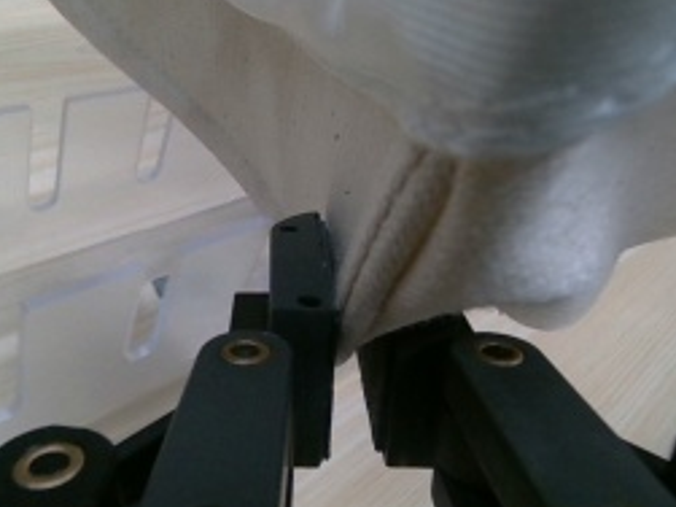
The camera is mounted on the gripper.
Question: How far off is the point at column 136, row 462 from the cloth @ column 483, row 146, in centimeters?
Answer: My estimate is 5.4 cm.

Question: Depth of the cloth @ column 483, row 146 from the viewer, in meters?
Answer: It's 0.072 m away.

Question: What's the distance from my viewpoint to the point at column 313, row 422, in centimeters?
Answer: 8.7 cm.

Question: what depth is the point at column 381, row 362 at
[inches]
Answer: Maybe 3.5 in.

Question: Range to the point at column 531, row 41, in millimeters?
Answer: Roughly 66 mm.

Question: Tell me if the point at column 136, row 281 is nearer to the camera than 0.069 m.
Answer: no

